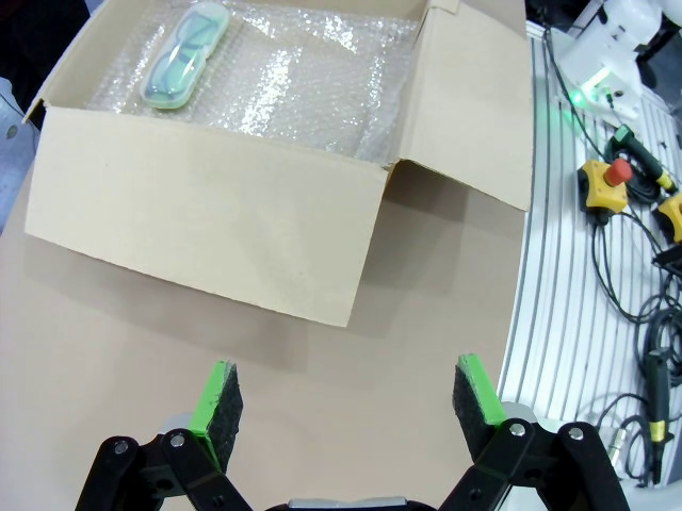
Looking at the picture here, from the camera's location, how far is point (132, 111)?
381 millimetres

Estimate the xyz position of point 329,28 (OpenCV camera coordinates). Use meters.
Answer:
(-0.013, -0.291, 0.422)

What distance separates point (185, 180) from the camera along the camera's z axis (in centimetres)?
29.2

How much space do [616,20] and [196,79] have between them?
72.4 centimetres

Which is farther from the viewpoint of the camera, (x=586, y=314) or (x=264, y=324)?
(x=586, y=314)

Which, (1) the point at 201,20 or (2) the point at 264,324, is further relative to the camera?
(1) the point at 201,20

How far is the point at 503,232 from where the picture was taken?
0.395 metres

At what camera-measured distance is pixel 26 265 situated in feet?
1.109

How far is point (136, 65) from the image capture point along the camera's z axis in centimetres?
39.4

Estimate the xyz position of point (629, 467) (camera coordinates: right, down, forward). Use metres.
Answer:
(0.507, 0.362, 0.468)

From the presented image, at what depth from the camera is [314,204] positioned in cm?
29.3

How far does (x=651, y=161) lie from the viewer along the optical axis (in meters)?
0.580

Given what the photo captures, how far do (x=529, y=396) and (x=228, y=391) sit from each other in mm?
514

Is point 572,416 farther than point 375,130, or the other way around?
point 572,416

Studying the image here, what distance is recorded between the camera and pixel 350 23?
0.421 metres

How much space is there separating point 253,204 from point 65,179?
0.192 metres

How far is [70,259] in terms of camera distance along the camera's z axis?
13.63 inches

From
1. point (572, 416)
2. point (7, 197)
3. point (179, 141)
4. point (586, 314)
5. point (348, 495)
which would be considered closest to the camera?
point (179, 141)

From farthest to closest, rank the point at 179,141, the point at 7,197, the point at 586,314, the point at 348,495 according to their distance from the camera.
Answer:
the point at 7,197, the point at 586,314, the point at 348,495, the point at 179,141

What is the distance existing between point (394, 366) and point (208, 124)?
0.318 m

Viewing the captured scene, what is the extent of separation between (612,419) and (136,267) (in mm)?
701

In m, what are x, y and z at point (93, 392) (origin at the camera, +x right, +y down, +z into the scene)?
(-0.248, 0.131, 0.317)

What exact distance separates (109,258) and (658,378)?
779mm
